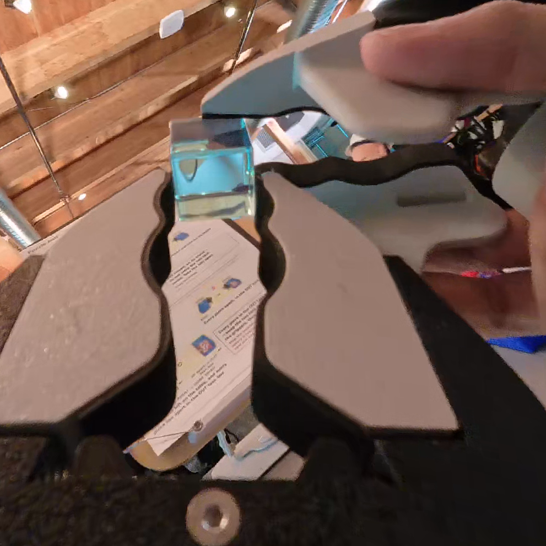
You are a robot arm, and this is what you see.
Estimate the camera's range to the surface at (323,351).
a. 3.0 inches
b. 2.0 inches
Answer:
a. 3.0 inches
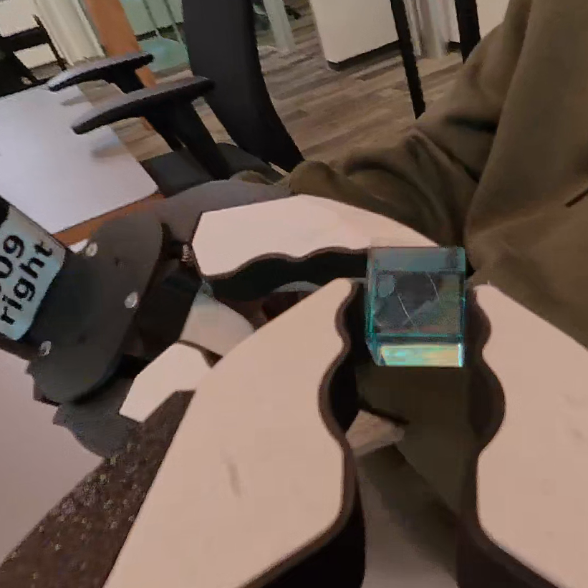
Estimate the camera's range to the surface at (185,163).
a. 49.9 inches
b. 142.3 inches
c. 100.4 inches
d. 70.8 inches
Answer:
a. 49.9 inches
